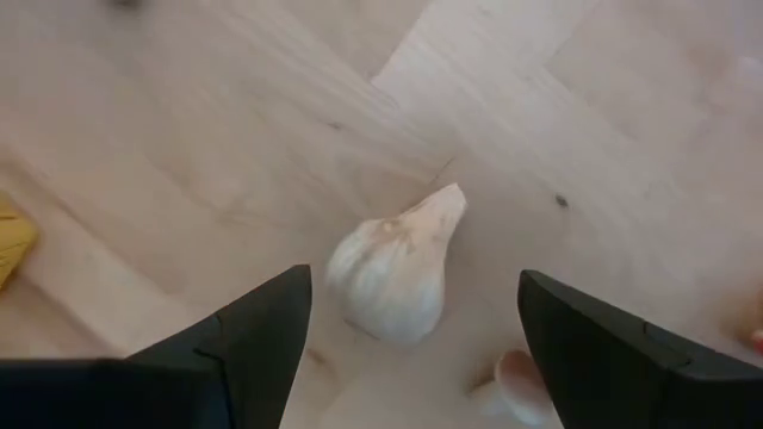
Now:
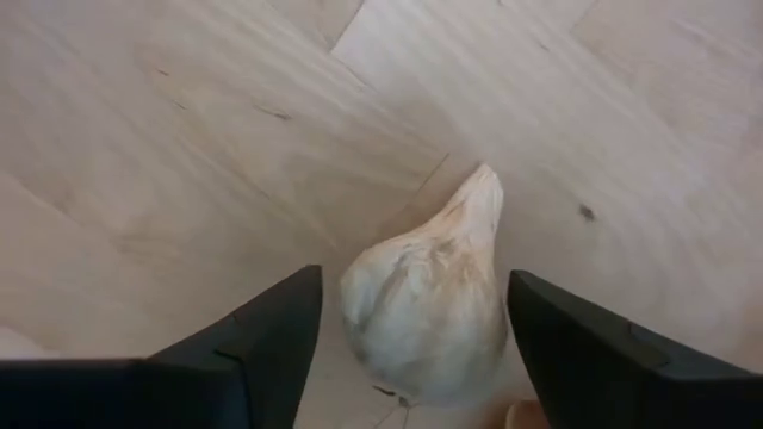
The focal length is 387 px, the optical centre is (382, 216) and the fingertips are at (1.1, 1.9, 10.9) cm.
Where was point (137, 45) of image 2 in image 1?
[237, 76]
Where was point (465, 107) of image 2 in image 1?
[468, 123]
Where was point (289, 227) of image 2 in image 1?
[336, 204]
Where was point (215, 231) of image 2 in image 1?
[284, 206]
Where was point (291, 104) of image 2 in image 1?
[342, 117]
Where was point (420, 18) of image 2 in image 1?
[436, 59]
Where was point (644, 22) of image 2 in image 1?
[602, 59]
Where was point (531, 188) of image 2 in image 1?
[516, 182]
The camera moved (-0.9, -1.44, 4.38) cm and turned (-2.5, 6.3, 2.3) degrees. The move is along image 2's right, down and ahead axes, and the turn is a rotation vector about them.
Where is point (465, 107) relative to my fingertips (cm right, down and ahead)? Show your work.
Same point in image 1: (468, 123)
Lens distortion: small
Without the rotation = (468, 123) rotated by (2.5, -6.3, -2.3) degrees = (421, 104)
Shift in x = 421 - 465 = -44 px
Pixels from centre = 421 - 382 = 39 px
Depth = (focal length * move right - pixels from centre * move ahead) / shift = (387 * (-0.9) - 39 * 4.38) / (-44) = (-348.3 - 170.82) / (-44) = -519.12 / (-44) = 11.8 cm
Right of the camera = (x - centre x) * depth / focal length = (465 - 382) * 11.8 / 387 = 2.5 cm
Down from the camera = (y - centre y) * depth / focal length = (107 - 216) * 11.8 / 387 = -3.3 cm
Offset = (right, down, depth) - fingertips = (2.5, -3.3, 11.8) - (1.1, 1.9, 10.9) = (1.4, -5.2, 0.9) cm
If I closed now, would that point be between the fingertips? no
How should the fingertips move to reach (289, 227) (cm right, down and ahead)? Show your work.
Same point in image 1: (336, 204)
Lens distortion: small
Without the rotation = (336, 204) rotated by (2.5, -6.3, -2.3) degrees = (291, 189)
Shift in y = 189 - 227 = -38 px
Pixels from centre = 189 - 216 = -27 px
Depth = (focal length * move down - pixels from centre * move ahead) / shift = (387 * (-1.44) - (-27) * 4.38) / (-38) = (-557.28 - (-118.26)) / (-38) = -439.02 / (-38) = 11.6 cm
Right of the camera = (x - centre x) * depth / focal length = (289 - 382) * 11.6 / 387 = -2.8 cm
Down from the camera = (y - centre y) * depth / focal length = (227 - 216) * 11.6 / 387 = 0.3 cm
Offset = (right, down, depth) - fingertips = (-2.8, 0.3, 11.6) - (1.1, 1.9, 10.9) = (-3.9, -1.6, 0.7) cm
If I closed now, would that point be between the fingertips? maybe
